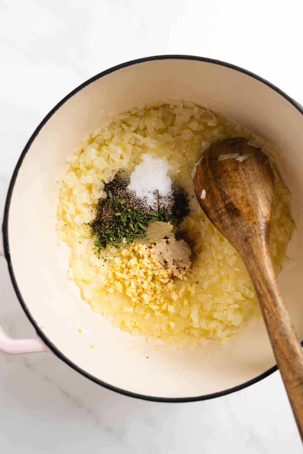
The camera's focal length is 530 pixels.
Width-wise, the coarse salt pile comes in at 3 cm.
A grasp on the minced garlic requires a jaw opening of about 5 cm.
